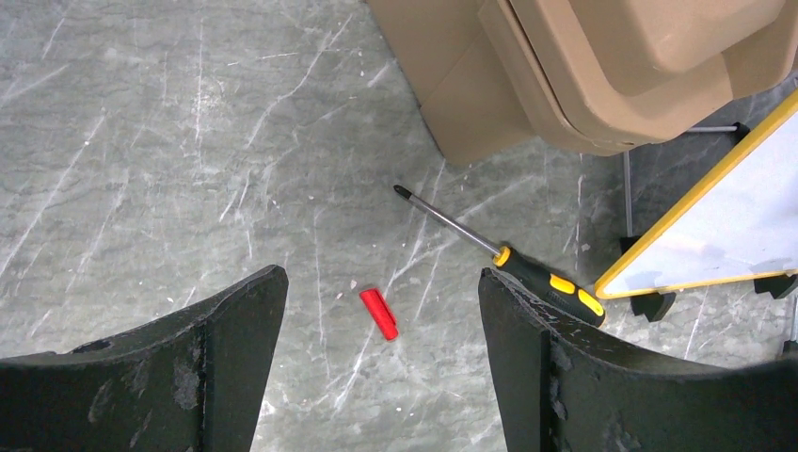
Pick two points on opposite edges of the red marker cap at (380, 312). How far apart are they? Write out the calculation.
Physical size ≈ 4.2 cm
Endpoints: (367, 289), (396, 337)
Size in the image = √((396 − 367)² + (337 − 289)²) = 56 px
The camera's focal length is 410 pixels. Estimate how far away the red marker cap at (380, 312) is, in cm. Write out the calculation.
Distance from the camera = focal length × physical size / size in the image = 410 × 4.2 / 56 = 30.8 cm
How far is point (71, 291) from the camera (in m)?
0.26
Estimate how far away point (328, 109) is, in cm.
30.8
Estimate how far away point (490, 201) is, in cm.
33.6
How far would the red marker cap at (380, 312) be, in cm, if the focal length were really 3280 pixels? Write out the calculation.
Distance from the camera = focal length × physical size / size in the image = 3280 × 4.2 / 56 = 246.0 cm
